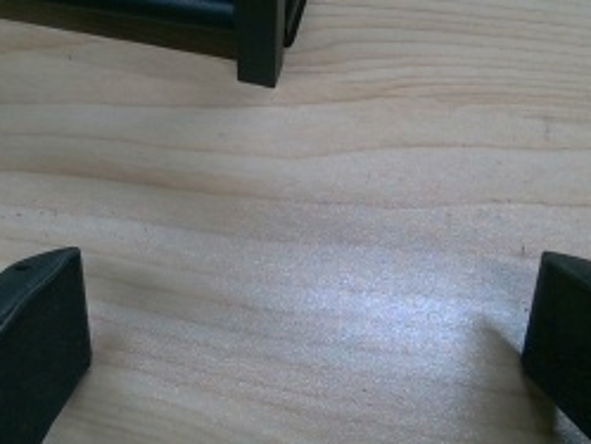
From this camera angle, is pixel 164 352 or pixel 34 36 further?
pixel 34 36

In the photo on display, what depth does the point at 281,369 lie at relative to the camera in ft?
0.44

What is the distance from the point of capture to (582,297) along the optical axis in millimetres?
87

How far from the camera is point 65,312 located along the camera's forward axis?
8.6 centimetres

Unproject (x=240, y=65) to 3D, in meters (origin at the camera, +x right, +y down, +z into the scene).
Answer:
(-0.018, -0.050, 0.166)

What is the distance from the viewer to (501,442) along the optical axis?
12.7 cm

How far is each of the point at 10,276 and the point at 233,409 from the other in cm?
6.9

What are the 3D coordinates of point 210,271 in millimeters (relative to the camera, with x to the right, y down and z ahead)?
(-24, 14, 144)

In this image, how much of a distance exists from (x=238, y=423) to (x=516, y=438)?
6.8cm

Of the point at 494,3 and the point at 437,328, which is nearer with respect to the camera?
the point at 437,328

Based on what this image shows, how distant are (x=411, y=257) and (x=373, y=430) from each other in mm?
48

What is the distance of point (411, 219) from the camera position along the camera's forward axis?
0.15 meters

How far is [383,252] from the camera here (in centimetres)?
14.8

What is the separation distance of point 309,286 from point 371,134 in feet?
0.18

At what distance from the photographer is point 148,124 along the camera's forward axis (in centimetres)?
16.5

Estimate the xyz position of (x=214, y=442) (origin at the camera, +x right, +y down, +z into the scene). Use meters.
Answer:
(-0.020, 0.055, 0.125)

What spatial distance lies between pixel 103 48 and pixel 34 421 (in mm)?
140

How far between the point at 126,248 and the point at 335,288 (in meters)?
0.06

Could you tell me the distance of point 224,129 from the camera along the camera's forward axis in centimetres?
16.5

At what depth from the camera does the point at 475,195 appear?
0.16 meters
